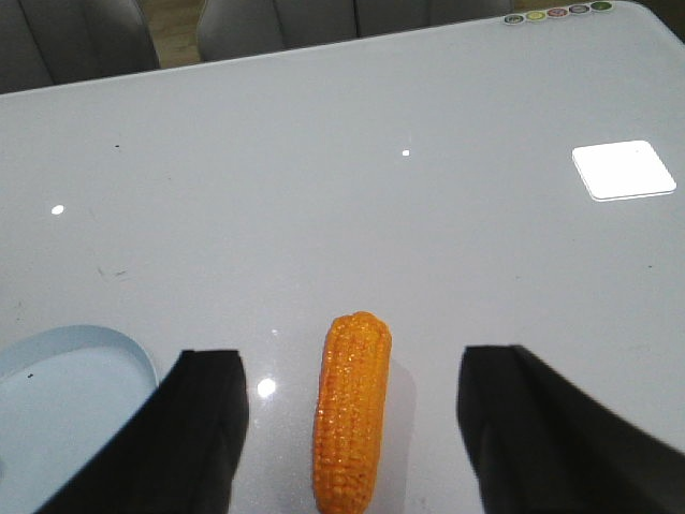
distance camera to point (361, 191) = 0.52 m
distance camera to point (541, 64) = 0.63 m
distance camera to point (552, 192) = 0.48 m
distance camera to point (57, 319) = 0.46 m
